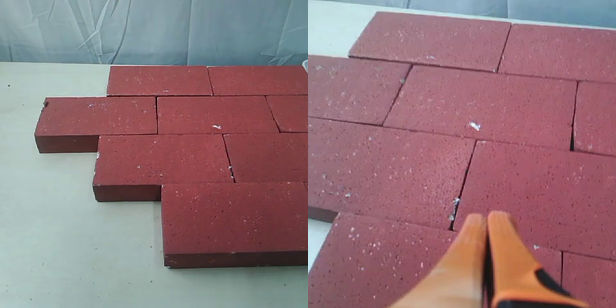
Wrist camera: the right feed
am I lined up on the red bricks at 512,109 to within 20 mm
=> no
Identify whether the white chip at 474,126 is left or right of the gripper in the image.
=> From what I can see, left.
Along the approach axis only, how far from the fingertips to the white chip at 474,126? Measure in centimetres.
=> Looks like 30.4 cm.
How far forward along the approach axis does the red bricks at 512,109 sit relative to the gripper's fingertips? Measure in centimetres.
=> Roughly 32.3 cm ahead of the tips.
